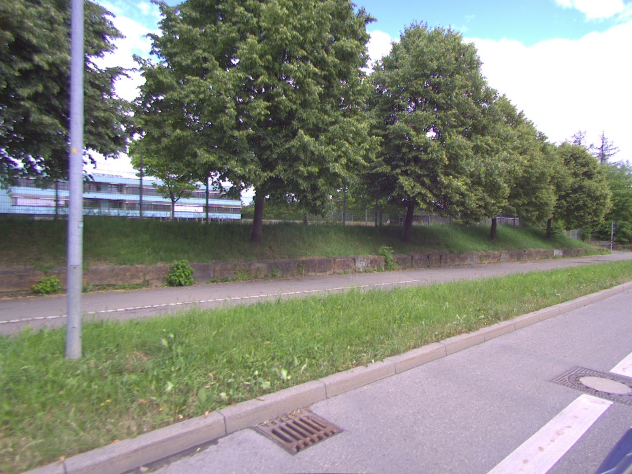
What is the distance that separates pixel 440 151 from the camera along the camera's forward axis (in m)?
16.6

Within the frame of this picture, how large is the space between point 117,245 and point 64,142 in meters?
3.18

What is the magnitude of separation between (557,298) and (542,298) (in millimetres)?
346

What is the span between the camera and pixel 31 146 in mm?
8222

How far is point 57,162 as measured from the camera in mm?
8840

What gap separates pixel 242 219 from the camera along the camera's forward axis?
17000 millimetres

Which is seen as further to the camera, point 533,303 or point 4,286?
point 4,286

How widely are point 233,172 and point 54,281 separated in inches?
201

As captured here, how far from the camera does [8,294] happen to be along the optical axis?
933 centimetres

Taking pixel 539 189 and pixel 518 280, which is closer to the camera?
pixel 518 280

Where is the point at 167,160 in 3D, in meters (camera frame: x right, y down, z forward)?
(-4.38, -2.18, 11.71)

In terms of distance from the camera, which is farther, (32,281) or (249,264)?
(249,264)

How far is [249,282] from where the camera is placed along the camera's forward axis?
12.1 meters

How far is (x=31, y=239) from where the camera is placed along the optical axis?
11084mm

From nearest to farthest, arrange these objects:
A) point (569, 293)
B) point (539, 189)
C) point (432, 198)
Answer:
point (569, 293) < point (432, 198) < point (539, 189)

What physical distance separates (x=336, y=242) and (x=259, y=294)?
823cm

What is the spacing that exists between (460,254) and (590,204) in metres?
14.8

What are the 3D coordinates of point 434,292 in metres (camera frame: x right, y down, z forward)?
(2.36, 1.06, 7.73)

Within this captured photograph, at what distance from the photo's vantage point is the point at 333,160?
38.3 feet

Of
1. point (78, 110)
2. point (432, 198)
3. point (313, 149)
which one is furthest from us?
point (432, 198)

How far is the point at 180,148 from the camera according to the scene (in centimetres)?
1201

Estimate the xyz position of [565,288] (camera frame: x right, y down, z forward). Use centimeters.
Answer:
(563, 113, 870)

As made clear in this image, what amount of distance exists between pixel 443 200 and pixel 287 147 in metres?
8.70
